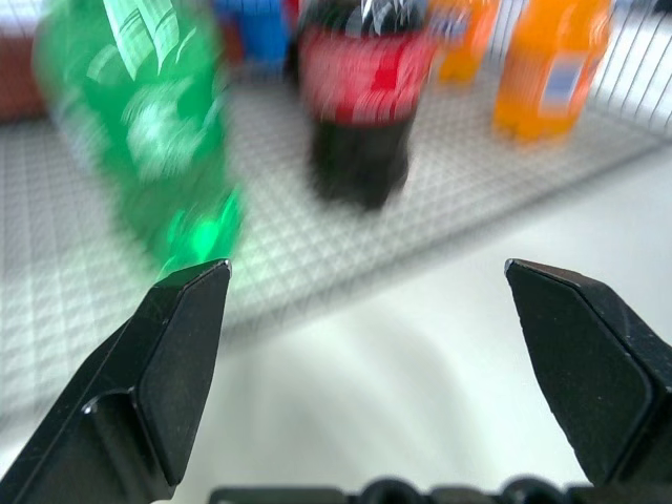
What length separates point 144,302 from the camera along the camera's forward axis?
0.244 ft

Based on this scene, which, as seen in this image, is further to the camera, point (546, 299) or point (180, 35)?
point (180, 35)

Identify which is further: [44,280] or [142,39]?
[44,280]

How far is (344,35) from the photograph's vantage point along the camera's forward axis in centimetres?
18.0

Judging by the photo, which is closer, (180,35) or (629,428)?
(629,428)

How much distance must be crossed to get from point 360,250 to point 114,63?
0.150m

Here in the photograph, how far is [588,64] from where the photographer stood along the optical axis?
0.868ft

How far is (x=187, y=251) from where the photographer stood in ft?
0.583

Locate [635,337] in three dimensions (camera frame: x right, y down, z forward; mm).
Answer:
(49, 14, 66)

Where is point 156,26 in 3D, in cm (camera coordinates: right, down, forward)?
(-5.9, -7.5, 13.6)

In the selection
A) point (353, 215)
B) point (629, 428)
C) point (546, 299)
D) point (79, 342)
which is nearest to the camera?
point (629, 428)

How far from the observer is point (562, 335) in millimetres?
81

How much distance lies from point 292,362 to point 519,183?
0.208m

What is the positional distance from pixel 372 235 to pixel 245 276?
7.9 cm

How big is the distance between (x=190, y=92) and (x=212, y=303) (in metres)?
0.091

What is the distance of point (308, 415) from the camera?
6.47 inches

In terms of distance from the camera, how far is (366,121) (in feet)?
0.662

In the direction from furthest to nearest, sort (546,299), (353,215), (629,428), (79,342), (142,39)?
(353,215) > (79,342) > (142,39) > (546,299) > (629,428)

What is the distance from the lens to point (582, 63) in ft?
0.866

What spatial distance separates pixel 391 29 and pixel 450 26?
205 millimetres

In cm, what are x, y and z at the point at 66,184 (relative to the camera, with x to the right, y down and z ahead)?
(-18.1, -4.6, 27.8)

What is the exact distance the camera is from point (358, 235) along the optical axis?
24.9cm
